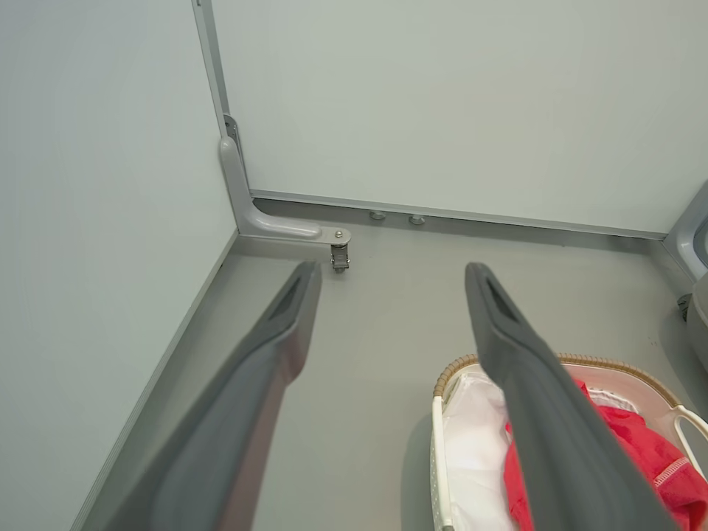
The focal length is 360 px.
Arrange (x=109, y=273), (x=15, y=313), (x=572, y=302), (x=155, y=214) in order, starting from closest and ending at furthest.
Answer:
(x=15, y=313)
(x=109, y=273)
(x=155, y=214)
(x=572, y=302)

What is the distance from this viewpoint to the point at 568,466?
0.053 meters

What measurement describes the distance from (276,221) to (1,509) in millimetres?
497

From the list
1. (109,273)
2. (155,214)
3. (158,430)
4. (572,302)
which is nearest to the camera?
(109,273)

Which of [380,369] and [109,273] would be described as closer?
[109,273]

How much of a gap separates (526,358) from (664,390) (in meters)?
0.473

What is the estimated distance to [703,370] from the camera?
0.570 m

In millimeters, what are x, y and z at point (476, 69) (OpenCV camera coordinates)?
(200, -321, 559)

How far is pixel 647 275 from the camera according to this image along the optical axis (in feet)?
2.408

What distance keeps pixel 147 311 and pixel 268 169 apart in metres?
0.389

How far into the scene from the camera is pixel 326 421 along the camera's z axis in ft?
1.693

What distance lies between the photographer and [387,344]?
60.7 cm

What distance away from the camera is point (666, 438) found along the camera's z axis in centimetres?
38.0

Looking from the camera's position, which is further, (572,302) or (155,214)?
(572,302)

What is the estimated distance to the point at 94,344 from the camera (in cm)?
36.1

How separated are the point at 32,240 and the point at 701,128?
0.944 meters

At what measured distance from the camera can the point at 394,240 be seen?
79.2cm

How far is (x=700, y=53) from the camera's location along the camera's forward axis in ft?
1.623

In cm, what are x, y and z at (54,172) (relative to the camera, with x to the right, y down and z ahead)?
(-23.6, -7.4, 29.1)

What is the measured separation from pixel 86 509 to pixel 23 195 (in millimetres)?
313

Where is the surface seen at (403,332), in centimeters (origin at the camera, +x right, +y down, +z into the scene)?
(8.8, 11.6, 62.2)

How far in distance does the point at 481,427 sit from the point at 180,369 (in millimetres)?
444
